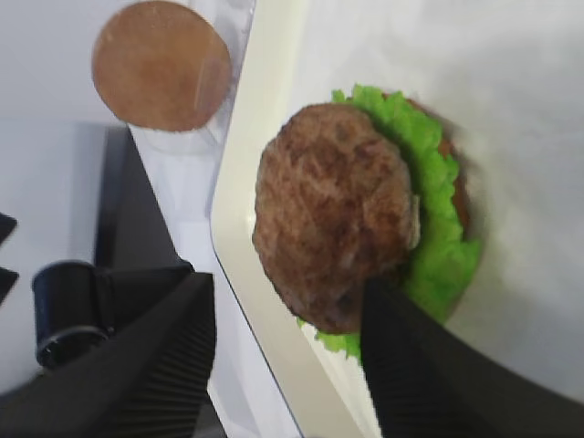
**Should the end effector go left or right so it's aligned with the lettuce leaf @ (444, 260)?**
right

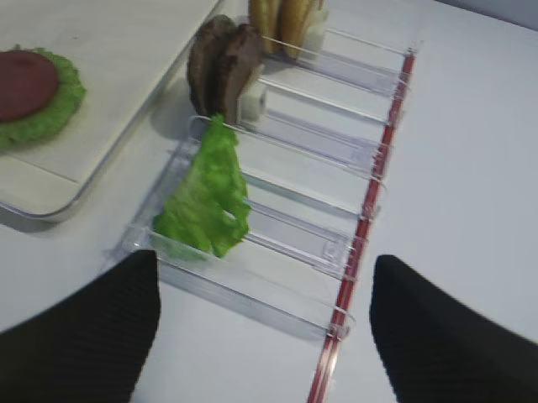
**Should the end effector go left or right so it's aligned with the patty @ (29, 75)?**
left

